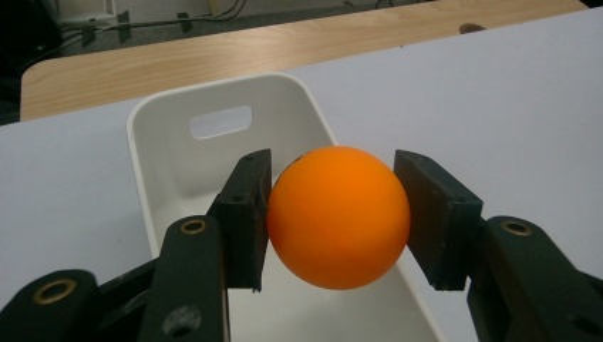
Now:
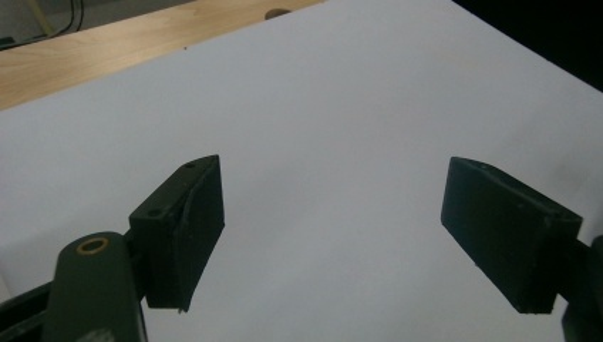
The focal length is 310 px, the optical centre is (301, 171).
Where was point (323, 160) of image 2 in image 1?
[521, 167]
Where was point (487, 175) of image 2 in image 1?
on the gripper
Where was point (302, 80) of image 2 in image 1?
[501, 93]
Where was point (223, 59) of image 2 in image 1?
[432, 61]
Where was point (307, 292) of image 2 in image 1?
hidden
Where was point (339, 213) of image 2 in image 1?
[535, 215]
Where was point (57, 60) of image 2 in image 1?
[297, 39]
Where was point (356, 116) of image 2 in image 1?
[553, 135]
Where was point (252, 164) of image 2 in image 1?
[459, 155]
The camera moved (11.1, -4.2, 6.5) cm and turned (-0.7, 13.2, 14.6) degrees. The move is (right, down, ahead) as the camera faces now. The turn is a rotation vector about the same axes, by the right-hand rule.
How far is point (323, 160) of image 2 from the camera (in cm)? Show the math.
In image 1: (521, 167)
Lens distortion: small
With the camera's turn undone = (521, 167) rotated by (0.7, -13.2, -14.6) degrees = (421, 123)
Parallax in x = 421 - 323 = 98 px
Pixels from centre = 421 - 301 = 120 px
Depth = (focal length × move right - pixels from centre × move ahead) / parallax = (310 × 11.1 - 120 × 6.5) / 98 = (3441 - 780) / 98 = 2661 / 98 = 27.2 cm
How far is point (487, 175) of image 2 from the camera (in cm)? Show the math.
In image 1: it moves with the camera, so can't triangulate
Estimated depth ≈ 8.2 cm
